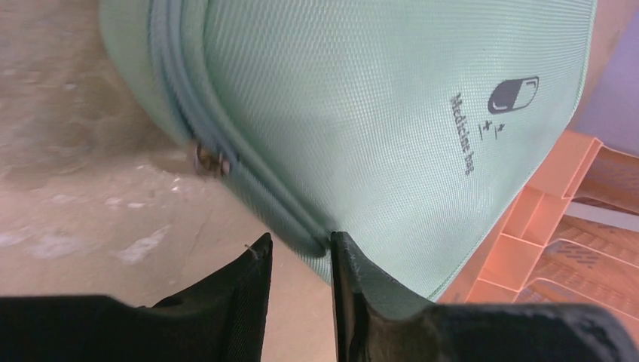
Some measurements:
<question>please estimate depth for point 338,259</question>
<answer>Point 338,259 lies at roughly 116 mm from the camera.</answer>
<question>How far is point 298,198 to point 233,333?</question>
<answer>Between point 298,198 and point 233,333, the distance is 55 mm.</answer>
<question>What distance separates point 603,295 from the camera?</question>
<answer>The camera is separated from point 603,295 by 574 mm.</answer>
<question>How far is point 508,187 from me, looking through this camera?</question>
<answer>The photo places point 508,187 at a depth of 218 mm.</answer>
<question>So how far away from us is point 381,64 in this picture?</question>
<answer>From the lens, point 381,64 is about 114 mm away.</answer>
